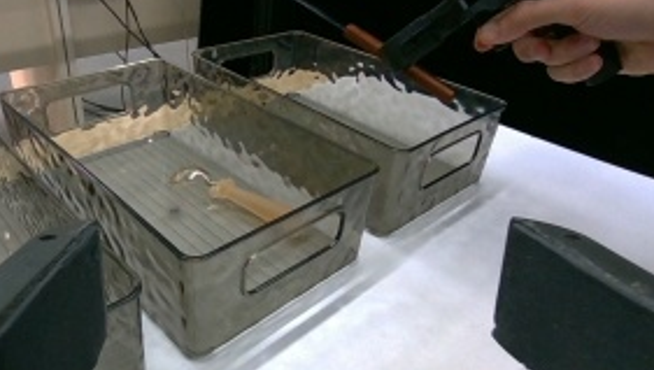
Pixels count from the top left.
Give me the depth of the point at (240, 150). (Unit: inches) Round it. 17 in.
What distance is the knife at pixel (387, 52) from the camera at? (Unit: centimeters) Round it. 39 cm.
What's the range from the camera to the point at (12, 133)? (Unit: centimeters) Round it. 37 cm.
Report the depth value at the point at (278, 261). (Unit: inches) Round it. 14 in.
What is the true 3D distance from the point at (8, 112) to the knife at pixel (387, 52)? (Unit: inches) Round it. 11 in.
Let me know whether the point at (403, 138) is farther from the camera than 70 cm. No.
